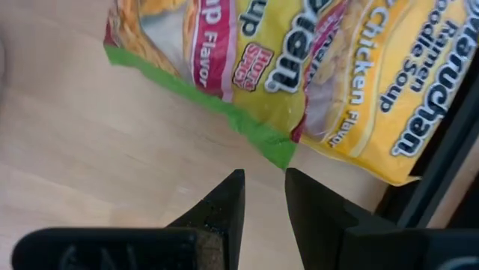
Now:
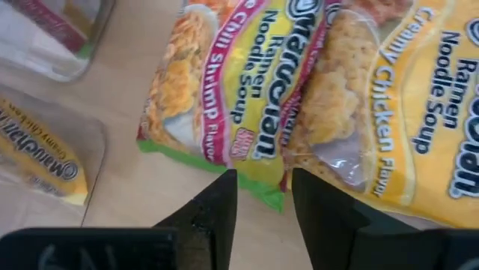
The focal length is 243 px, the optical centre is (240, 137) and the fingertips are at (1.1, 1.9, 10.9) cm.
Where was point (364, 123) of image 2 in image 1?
[342, 70]
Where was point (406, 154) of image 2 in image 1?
[371, 109]
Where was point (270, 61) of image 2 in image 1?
out of view
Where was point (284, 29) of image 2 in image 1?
out of view
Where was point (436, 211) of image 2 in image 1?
[375, 164]
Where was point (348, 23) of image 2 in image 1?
out of view
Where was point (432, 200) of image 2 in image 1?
[376, 155]
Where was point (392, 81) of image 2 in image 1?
[383, 28]
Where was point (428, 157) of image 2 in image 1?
[387, 116]
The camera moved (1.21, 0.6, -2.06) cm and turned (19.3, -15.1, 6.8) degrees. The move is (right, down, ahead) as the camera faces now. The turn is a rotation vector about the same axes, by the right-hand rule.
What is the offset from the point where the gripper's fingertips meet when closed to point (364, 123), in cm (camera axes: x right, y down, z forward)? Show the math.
In image 1: (342, 70)
Lens distortion: small
With the camera's turn undone = (342, 70) rotated by (-19.3, 15.1, -6.8) degrees = (416, 133)
Shift in x = 416 - 364 = 52 px
Pixels from centre = 416 - 240 = 176 px
Depth = (focal length * move right - pixels from centre * move ahead) / shift = (243 * 1.21 - 176 * (-2.06)) / 52 = (294.03 - (-362.56)) / 52 = 656.59 / 52 = 12.6 cm
Right of the camera = (x - centre x) * depth / focal length = (364 - 240) * 12.6 / 243 = 6.4 cm
Down from the camera = (y - centre y) * depth / focal length = (123 - 137) * 12.6 / 243 = -0.7 cm
Offset = (right, down, depth) - fingertips = (6.4, -0.7, 12.6) - (1.1, 1.9, 10.9) = (5.3, -2.6, 1.7) cm
If I closed now, would that point be between the fingertips? no
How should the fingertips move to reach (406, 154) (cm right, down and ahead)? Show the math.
In image 1: (371, 109)
Lens distortion: small
With the camera's turn undone = (371, 109) rotated by (-19.3, 15.1, -6.8) degrees = (471, 172)
Shift in x = 471 - 406 = 65 px
Pixels from centre = 471 - 240 = 231 px
Depth = (focal length * move right - pixels from centre * move ahead) / shift = (243 * 1.21 - 231 * (-2.06)) / 65 = (294.03 - (-475.86)) / 65 = 769.89 / 65 = 11.8 cm
Right of the camera = (x - centre x) * depth / focal length = (406 - 240) * 11.8 / 243 = 8.1 cm
Down from the camera = (y - centre y) * depth / focal length = (154 - 137) * 11.8 / 243 = 0.8 cm
Offset = (right, down, depth) - fingertips = (8.1, 0.8, 11.8) - (1.1, 1.9, 10.9) = (7.0, -1.1, 0.9) cm
If I closed now, would that point be between the fingertips? no
